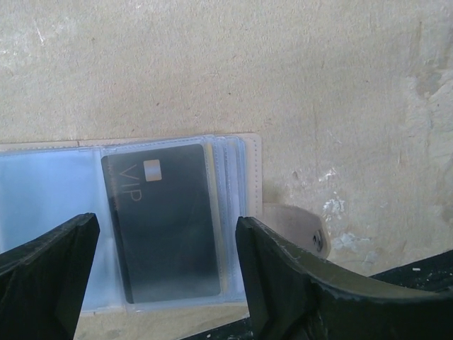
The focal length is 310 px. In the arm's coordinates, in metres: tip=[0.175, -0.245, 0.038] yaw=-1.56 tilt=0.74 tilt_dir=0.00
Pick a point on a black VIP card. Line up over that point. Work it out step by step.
Black VIP card: at (156, 178)
Spot straight below the gripper: (166, 214)
Offset right in the picture: about -0.006 m
Offset up in the picture: about 0.020 m
Picture right, in the arm's axes = (cos(yaw), sin(yaw)) = (cos(-1.56), sin(-1.56)) = (0.011, -1.000)
Picture up, in the arm's axes = (-sin(yaw), cos(yaw)) = (1.000, 0.011)
Move = offset right * picture right + offset up * picture up = -0.006 * (0.011, -1.000) + 0.020 * (1.000, 0.011) = (0.020, 0.006) m
Target = tip + move = (0.175, -0.245) + (0.020, 0.006) = (0.195, -0.239) m
Length of the move = sqrt(0.020^2 + 0.006^2) = 0.021 m
Lined up already (within 0.02 m)? 0.021 >= 0.02, so no
